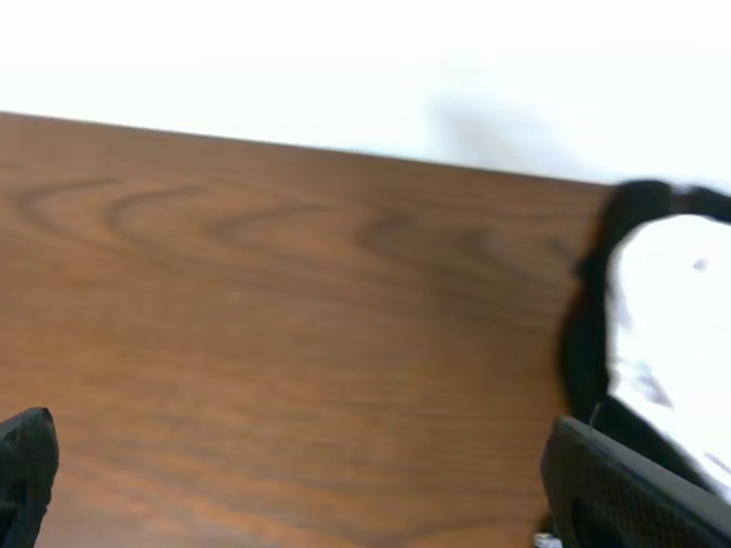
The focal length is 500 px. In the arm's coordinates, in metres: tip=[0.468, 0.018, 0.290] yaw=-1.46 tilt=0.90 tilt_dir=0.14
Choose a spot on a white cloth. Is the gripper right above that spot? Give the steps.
White cloth: pixel (698, 306)
Spot straight below the gripper: (317, 504)
Error right in the picture ~ 0.298 m
Error up in the picture ~ 0.137 m
Picture right, in the arm's axes = (cos(yaw), sin(yaw)) = (cos(-1.46), sin(-1.46)) = (0.111, -0.994)
Picture up, in the arm's axes = (-sin(yaw), cos(yaw)) = (0.994, 0.111)
Move = error right * picture right + error up * picture up = 0.298 * (0.111, -0.994) + 0.137 * (0.994, 0.111) = (0.169, -0.281) m
Target = tip + move = (0.468, 0.018) + (0.169, -0.281) = (0.637, -0.263) m
Distance to move = sqrt(0.169**2 + (-0.281)**2) = 0.328 m
Lined up (within 0.02 m)? 0.328 >= 0.02, so no
